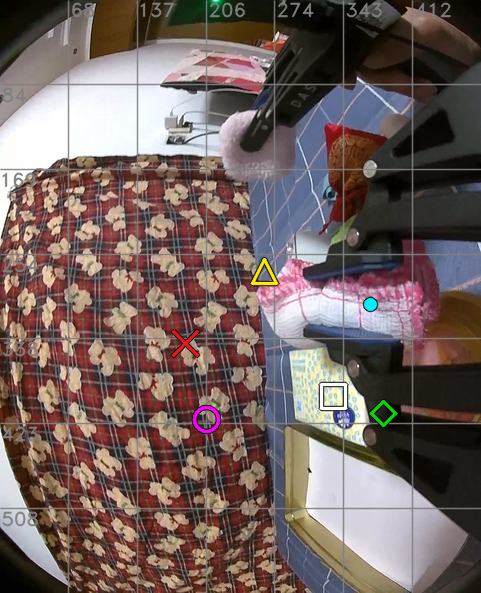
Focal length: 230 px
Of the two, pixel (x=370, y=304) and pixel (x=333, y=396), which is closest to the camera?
pixel (x=370, y=304)

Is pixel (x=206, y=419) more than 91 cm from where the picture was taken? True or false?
False

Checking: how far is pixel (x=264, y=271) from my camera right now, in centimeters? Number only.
53.0

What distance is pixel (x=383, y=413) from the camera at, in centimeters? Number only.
6.4

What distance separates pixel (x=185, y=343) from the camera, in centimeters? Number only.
47.1

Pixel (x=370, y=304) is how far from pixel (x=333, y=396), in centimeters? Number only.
13.7

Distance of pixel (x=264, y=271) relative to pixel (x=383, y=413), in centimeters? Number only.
48.0

